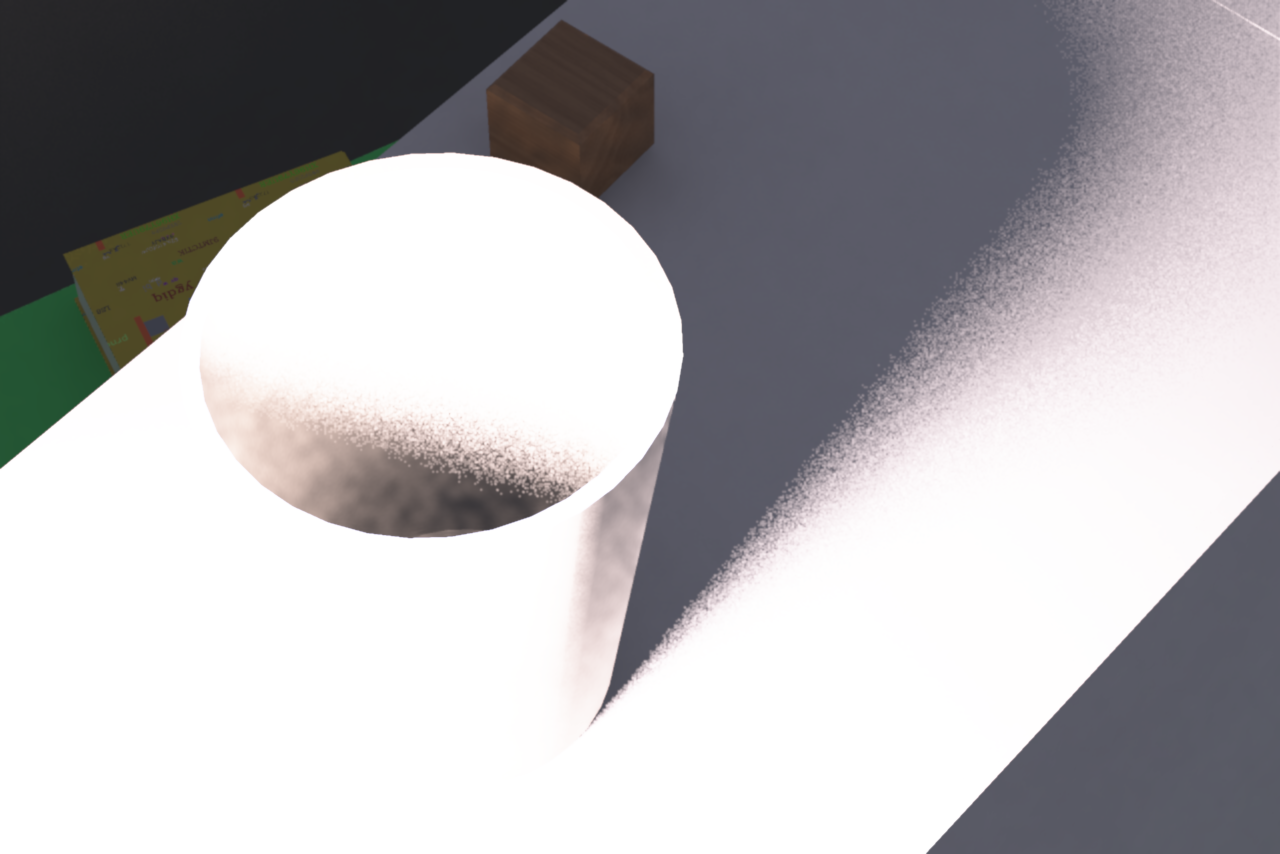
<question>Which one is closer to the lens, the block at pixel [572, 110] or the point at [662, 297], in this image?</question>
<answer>The point at [662, 297].</answer>
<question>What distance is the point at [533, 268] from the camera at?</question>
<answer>0.514 metres.</answer>
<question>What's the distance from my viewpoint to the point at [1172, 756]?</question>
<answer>0.643 metres.</answer>
